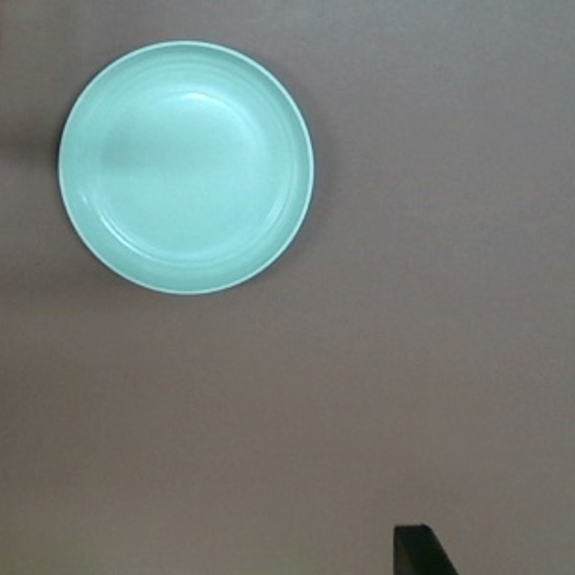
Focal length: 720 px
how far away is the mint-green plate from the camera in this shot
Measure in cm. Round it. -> 57 centimetres.
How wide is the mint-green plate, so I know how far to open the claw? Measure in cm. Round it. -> 20 centimetres.
